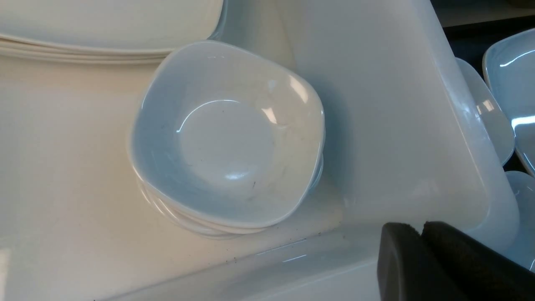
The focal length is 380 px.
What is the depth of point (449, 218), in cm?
22.5
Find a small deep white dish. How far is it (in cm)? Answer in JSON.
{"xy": [496, 122], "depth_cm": 38.7}
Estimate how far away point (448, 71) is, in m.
0.229
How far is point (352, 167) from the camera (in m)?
0.312
